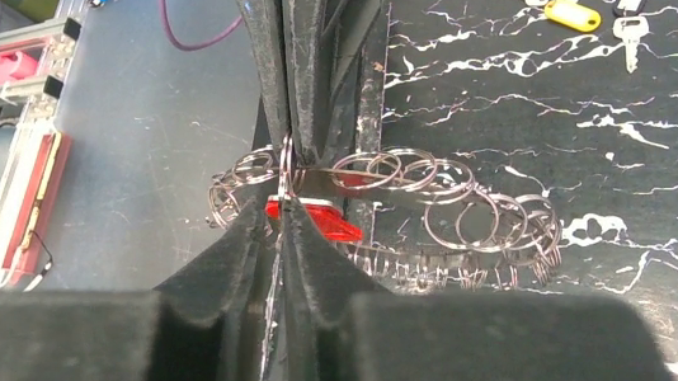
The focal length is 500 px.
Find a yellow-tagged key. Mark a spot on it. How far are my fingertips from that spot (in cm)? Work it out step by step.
Where the fingertips would meet: pixel (273, 209), depth ≈ 14.9 cm
Yellow-tagged key: pixel (570, 14), depth ≈ 45.5 cm
Forward = object depth − fingertip depth = 45.5 − 14.9 = 30.6 cm
Right of the fingertips ≈ 27.1 cm
Down from the fingertips ≈ -13.9 cm
Distance = √(forward² + right² + down²) = √(30.6² + 27.1² + (-13.9)²) = 43.2 cm
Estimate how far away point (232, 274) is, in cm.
8.7
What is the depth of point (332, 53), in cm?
16.4
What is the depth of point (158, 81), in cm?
69.8
